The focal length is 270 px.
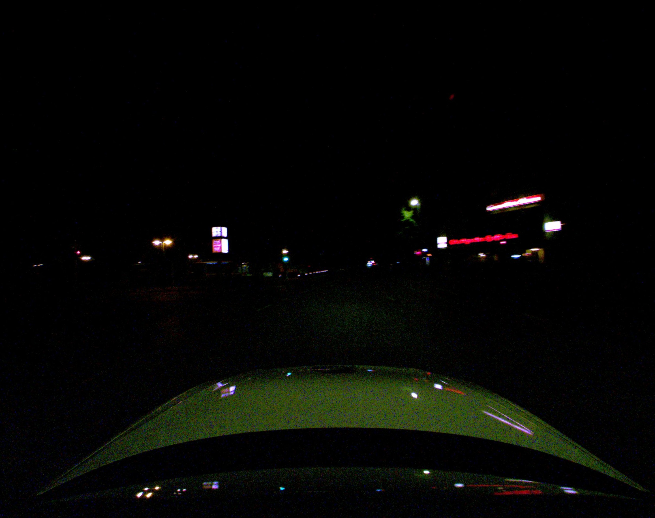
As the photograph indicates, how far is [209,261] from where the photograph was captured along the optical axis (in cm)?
4670

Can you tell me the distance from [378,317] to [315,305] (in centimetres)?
336

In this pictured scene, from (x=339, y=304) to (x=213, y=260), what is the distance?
40.9m

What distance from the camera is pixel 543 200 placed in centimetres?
2438

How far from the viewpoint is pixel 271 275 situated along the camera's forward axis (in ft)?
138

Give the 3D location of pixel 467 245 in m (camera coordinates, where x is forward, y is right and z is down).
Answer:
(30.33, 15.58, -1.49)

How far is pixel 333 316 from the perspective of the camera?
8115mm

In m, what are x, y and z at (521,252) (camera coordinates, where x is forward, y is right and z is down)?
(28.03, 19.96, -0.65)

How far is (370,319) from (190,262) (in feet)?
148

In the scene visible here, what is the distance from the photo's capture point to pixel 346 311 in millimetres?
9047

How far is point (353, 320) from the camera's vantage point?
297 inches

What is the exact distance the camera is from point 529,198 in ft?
82.7

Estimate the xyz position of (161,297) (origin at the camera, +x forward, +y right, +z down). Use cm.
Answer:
(1606, -965, 222)

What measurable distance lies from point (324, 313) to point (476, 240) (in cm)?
2671

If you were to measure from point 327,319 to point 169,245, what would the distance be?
21.1 meters

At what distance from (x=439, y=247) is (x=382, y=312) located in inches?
1338

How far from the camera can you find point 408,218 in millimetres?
30916

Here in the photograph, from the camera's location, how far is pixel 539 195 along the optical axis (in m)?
24.4
